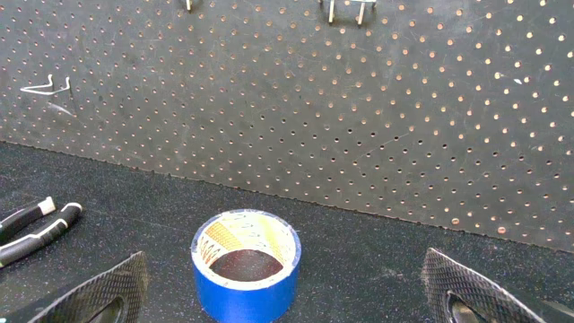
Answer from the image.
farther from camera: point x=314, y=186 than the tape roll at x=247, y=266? Yes
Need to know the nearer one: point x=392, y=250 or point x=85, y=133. Point x=392, y=250
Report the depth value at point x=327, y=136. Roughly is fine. Approximately 342 mm
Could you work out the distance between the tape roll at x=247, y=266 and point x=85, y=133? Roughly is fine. Approximately 322 mm
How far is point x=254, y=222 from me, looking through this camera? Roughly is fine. Approximately 281 mm
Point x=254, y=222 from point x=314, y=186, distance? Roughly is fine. Approximately 117 mm
